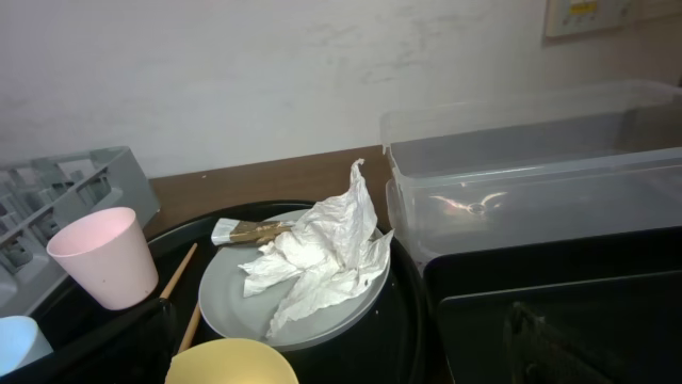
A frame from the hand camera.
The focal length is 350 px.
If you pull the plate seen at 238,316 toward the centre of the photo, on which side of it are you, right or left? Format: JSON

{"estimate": "right"}

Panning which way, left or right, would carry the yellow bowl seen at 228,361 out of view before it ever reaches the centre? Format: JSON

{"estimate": "right"}

